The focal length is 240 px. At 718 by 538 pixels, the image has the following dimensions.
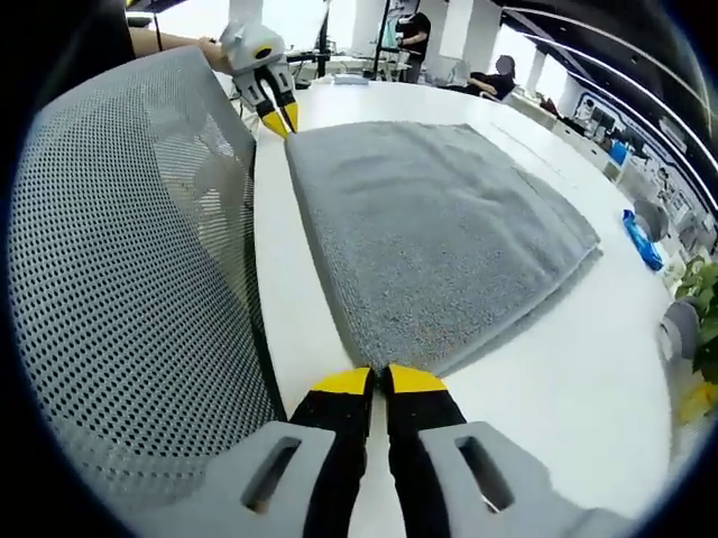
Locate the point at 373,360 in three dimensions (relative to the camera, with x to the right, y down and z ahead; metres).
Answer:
(0.000, 0.056, 0.125)

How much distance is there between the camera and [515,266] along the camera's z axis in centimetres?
18.2

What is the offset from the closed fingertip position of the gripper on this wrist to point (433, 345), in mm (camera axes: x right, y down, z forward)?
(25, -4, 5)

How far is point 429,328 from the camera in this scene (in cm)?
14.0

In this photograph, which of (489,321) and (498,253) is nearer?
(489,321)

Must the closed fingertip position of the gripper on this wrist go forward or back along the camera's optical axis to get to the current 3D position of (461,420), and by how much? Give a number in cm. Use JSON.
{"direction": "back", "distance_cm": 7.0}

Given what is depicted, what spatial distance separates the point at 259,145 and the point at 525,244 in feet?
1.174

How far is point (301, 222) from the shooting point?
0.190 meters

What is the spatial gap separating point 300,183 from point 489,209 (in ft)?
0.657

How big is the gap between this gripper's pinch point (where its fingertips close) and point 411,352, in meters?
0.011

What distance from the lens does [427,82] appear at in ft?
8.286

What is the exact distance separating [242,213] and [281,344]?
0.141 metres

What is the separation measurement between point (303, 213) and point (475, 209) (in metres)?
0.168

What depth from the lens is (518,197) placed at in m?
0.259

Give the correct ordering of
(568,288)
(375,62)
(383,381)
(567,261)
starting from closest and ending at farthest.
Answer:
(383,381)
(568,288)
(567,261)
(375,62)

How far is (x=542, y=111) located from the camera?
6.279 feet

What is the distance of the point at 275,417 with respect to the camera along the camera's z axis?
0.103 m

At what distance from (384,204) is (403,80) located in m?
2.564

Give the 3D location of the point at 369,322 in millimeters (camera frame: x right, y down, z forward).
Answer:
(-2, 38, 141)

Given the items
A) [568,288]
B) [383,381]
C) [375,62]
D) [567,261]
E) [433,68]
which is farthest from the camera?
[433,68]

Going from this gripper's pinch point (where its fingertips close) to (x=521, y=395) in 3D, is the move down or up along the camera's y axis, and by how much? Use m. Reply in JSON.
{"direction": "down", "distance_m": 0.033}

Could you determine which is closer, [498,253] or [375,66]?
[498,253]

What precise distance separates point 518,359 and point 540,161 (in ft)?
1.549

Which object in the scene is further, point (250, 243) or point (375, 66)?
point (375, 66)

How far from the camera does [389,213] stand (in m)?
0.205

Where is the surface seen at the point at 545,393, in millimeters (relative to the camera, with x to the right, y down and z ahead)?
(121, 94, 113)

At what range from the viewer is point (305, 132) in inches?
12.14
